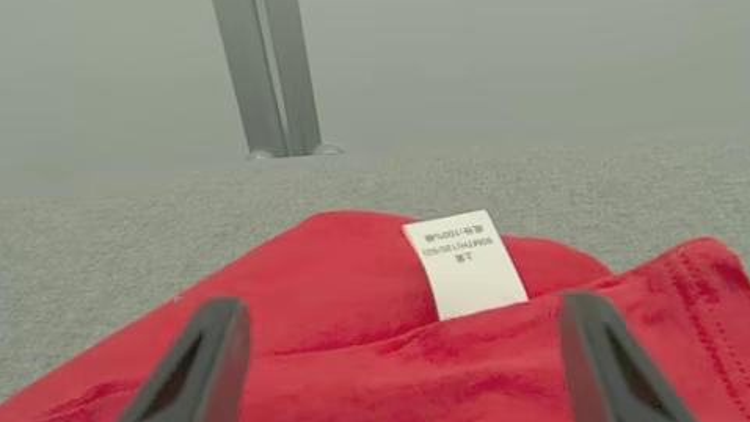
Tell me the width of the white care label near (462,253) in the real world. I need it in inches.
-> 1.0 inches
